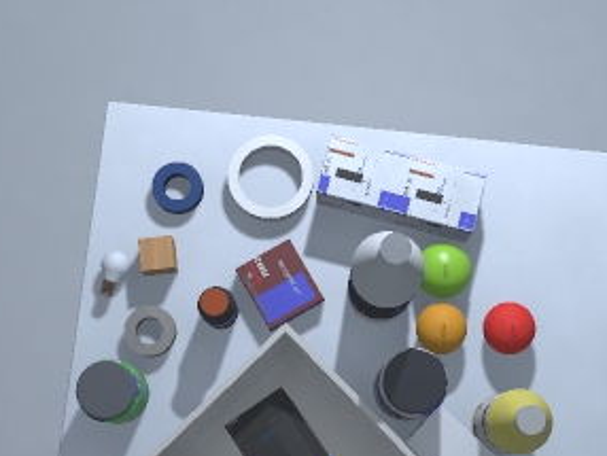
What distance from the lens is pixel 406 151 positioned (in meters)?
1.421

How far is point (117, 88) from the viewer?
7.771 ft

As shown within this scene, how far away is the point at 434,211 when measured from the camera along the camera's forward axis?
1.337 m

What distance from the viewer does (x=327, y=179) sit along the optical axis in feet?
4.413

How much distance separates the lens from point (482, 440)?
130.5 centimetres

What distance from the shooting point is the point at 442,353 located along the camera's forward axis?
1.339 m

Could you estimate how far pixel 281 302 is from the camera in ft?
4.463

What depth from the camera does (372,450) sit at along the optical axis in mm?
1350

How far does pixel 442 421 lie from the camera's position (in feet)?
4.313
